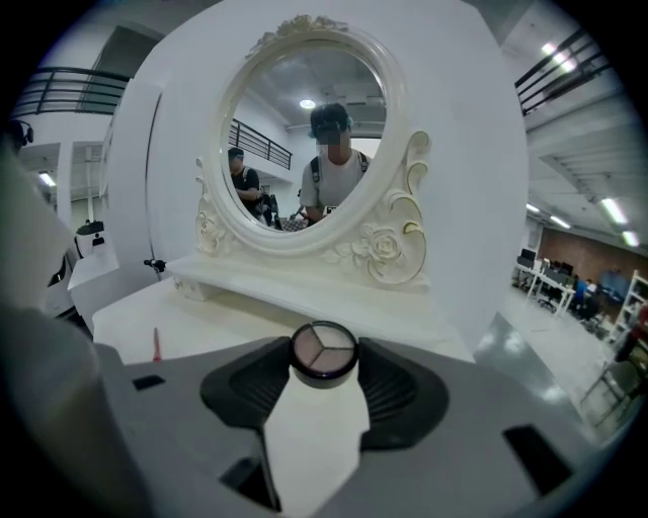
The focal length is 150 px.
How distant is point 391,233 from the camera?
0.908 feet

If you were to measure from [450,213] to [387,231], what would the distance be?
150 millimetres

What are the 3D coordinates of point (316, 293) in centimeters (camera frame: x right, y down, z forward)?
(-2.1, 6.6, 29.1)

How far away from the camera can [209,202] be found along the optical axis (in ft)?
1.223

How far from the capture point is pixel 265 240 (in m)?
0.348

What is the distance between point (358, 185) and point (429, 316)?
10.96 inches

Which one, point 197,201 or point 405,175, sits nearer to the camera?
point 405,175

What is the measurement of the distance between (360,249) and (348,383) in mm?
244

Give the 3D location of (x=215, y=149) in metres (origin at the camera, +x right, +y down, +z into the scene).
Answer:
(-0.333, -0.331, 0.333)

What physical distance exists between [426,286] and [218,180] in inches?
23.62

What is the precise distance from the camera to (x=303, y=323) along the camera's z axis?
332mm

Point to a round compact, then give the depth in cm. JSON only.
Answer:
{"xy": [325, 353], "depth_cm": 9.3}

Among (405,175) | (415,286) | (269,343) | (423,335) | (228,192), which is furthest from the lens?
(228,192)

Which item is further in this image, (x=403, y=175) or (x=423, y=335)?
(x=403, y=175)

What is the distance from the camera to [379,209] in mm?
273

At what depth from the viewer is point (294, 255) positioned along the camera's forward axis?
35.0 cm

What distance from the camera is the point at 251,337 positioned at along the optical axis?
274 mm

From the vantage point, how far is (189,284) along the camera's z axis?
338 mm
